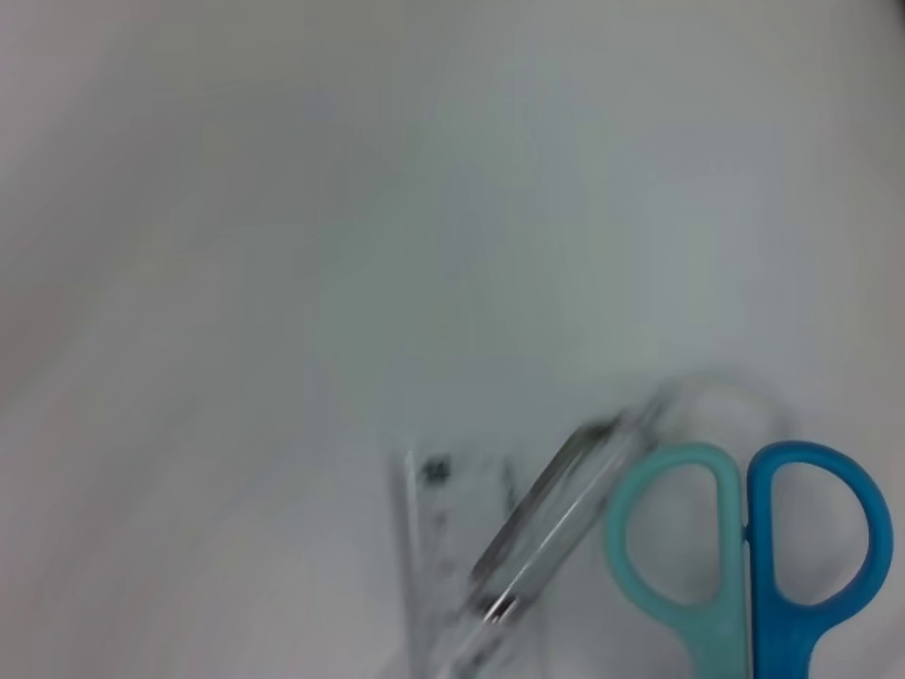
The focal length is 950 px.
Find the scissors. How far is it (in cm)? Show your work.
Pixel: (712, 627)
Opposite edges: (608, 560), (889, 560)
Size in pixels = 889 - 608 = 281 px
Real size ≈ 5.5 cm
Distance = focal length * real size / size in pixels = 950 * 5.5 / 281 = 18.6 cm
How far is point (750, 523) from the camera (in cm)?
19.2
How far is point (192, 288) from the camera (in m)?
0.230
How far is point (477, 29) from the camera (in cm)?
22.9
